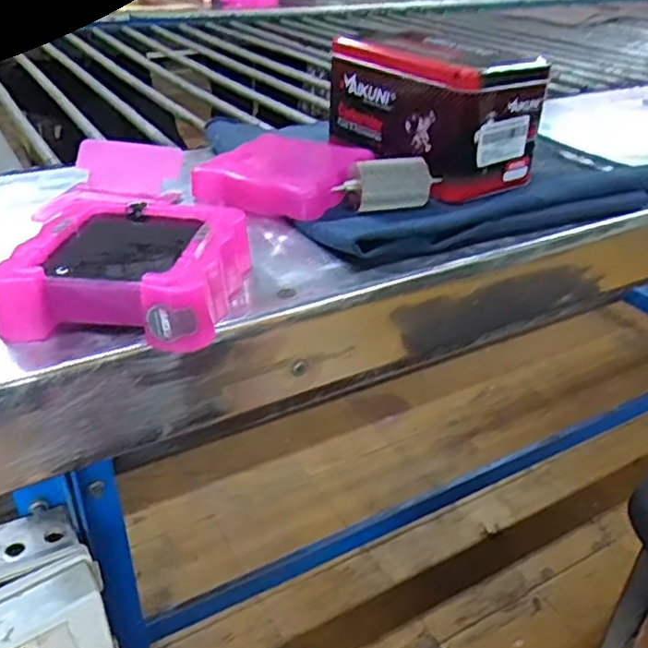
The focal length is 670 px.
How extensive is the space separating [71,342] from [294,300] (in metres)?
0.119

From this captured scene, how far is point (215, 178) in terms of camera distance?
0.480m

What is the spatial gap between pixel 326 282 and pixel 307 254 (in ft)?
0.128

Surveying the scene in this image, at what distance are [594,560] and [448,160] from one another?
32.89 inches

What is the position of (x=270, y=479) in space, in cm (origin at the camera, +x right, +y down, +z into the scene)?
(-9.9, 28.9, 124.5)

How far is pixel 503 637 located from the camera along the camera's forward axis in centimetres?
100.6

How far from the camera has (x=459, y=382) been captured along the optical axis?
1.553 meters

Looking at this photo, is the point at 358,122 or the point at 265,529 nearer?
the point at 358,122

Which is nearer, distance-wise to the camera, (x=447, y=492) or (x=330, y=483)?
(x=447, y=492)

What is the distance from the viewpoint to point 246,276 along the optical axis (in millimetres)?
400

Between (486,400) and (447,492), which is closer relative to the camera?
(447,492)

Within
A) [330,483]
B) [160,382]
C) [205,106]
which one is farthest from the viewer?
[330,483]

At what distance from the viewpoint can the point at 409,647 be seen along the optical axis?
0.984 meters

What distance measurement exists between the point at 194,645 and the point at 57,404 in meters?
0.809

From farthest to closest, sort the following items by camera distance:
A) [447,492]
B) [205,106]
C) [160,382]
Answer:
[447,492]
[205,106]
[160,382]

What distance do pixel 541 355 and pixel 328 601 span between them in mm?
759

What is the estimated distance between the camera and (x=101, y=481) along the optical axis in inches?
28.00

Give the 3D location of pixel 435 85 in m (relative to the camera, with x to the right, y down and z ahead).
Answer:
(0.077, -0.164, 0.461)

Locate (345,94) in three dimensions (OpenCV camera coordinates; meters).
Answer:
(0.018, -0.186, 0.541)

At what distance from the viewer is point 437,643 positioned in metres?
1.000

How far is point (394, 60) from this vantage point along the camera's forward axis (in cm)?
49.3

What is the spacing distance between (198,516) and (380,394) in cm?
48.7

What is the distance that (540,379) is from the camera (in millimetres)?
1529
